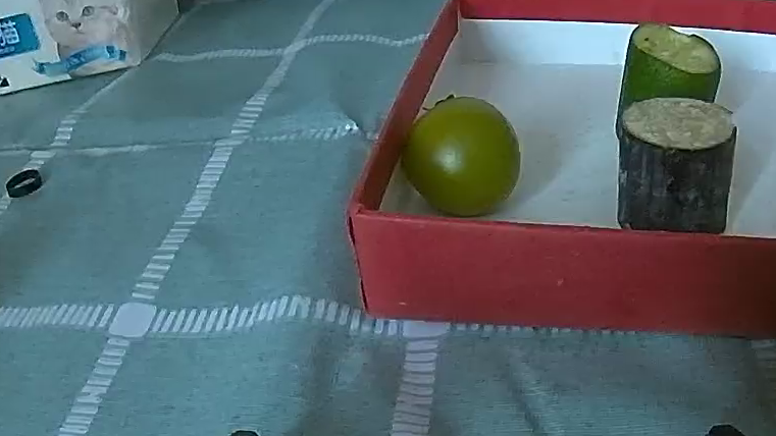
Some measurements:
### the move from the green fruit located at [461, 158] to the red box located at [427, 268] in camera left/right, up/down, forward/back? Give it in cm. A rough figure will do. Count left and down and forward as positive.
1, 3, -3

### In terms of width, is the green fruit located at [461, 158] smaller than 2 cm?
no

